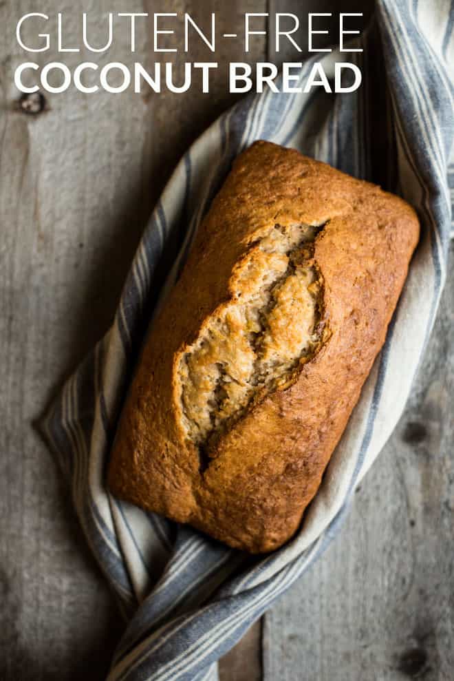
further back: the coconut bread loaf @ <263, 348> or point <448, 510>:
point <448, 510>
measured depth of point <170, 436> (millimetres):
560
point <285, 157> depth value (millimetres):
580
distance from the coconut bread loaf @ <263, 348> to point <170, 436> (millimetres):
75
